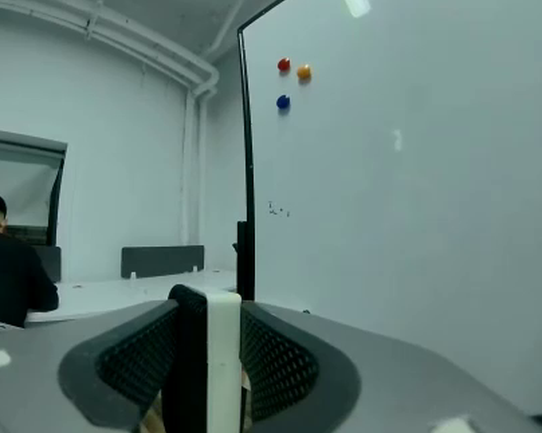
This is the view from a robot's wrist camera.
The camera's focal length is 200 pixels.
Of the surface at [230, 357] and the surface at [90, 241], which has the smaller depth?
surface at [230, 357]
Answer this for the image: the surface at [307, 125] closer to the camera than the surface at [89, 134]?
Yes.
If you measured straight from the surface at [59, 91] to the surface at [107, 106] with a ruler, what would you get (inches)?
17
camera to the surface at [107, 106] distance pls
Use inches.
48
